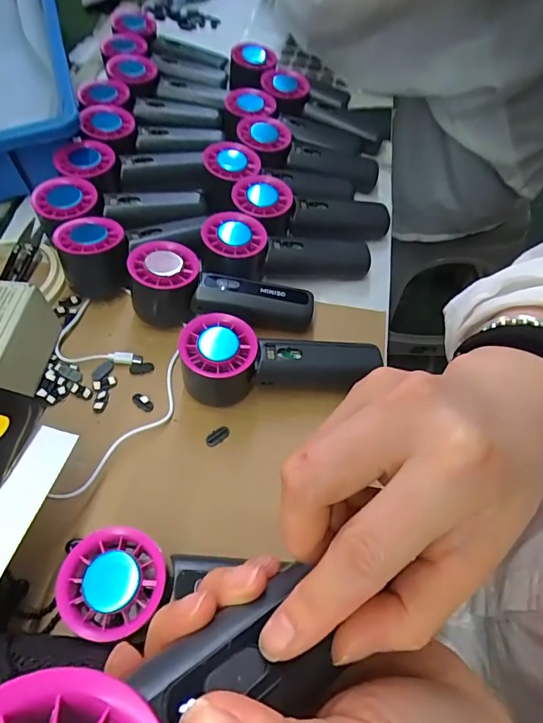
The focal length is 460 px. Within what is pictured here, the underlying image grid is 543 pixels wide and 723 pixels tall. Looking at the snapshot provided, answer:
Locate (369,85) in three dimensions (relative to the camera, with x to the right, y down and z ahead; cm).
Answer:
(12.8, -36.3, 60.9)

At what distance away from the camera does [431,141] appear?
2.136ft

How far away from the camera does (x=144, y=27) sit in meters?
0.596

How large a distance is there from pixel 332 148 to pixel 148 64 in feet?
0.817

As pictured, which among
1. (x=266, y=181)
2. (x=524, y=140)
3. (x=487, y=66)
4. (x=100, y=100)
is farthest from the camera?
(x=524, y=140)

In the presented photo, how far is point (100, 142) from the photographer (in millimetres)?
473

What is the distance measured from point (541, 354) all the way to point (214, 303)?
0.850ft

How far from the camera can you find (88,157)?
47.8 cm

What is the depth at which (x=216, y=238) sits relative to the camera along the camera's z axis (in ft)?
1.321

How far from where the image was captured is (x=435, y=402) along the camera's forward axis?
5.39 inches

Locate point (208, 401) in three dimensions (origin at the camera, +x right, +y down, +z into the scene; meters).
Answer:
(-0.050, 0.031, 0.365)

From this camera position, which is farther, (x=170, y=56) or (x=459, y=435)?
(x=170, y=56)

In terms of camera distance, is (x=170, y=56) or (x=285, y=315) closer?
(x=285, y=315)

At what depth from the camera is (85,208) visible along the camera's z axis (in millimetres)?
424

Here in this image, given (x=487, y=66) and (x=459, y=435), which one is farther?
(x=487, y=66)

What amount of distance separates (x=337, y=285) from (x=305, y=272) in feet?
0.110

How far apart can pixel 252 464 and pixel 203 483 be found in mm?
41

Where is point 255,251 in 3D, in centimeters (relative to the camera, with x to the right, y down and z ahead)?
(-1.4, -9.5, 40.1)

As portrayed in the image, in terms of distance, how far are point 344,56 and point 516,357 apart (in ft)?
1.776

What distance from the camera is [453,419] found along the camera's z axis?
13.2 cm

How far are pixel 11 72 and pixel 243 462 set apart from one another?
0.590 m

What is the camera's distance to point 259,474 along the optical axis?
370mm

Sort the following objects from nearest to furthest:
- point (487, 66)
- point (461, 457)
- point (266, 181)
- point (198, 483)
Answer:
point (461, 457)
point (198, 483)
point (266, 181)
point (487, 66)
